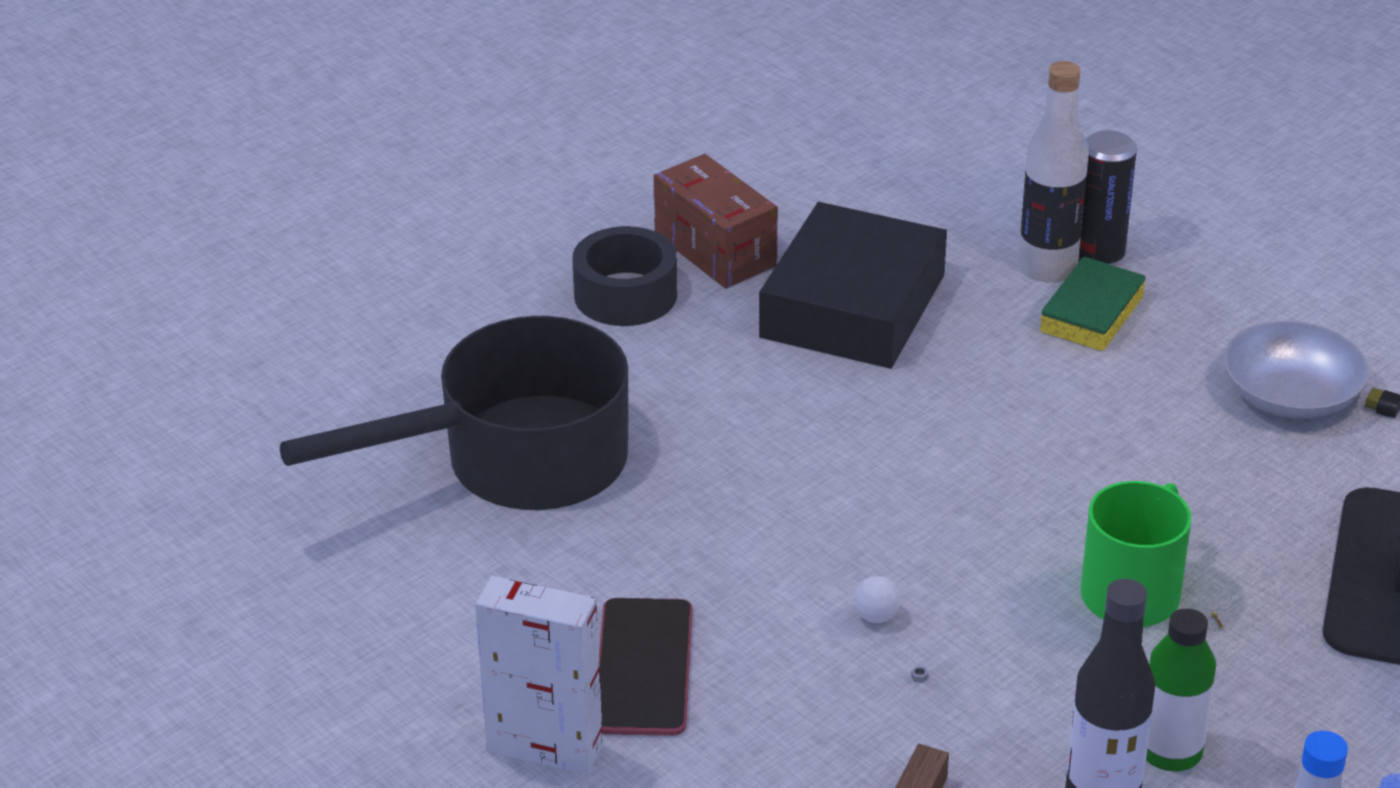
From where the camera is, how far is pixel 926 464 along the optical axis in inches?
99.19

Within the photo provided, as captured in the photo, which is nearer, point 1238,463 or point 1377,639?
point 1377,639

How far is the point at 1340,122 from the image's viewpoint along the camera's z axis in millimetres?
2968

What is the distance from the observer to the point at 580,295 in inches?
106.09

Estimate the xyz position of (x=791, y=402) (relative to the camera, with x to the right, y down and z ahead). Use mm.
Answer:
(87, 8, 2593)

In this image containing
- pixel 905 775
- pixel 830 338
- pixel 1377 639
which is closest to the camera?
pixel 905 775

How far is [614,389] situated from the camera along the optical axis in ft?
8.338

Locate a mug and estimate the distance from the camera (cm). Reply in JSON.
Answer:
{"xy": [1137, 545], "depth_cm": 229.2}

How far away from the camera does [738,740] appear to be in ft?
7.364

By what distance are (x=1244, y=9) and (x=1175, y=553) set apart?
1.053 m

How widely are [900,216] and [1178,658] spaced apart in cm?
80.6

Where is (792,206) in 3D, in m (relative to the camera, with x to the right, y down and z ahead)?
(0.096, -0.195, 2.849)

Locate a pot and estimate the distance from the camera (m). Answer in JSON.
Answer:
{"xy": [516, 393], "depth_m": 2.590}

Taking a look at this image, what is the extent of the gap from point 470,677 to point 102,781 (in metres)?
0.313

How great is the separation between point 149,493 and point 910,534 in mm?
693

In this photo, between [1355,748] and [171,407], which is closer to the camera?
[1355,748]

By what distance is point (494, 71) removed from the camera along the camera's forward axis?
306.2 centimetres

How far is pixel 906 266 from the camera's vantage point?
2.666 metres

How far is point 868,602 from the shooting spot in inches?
91.70
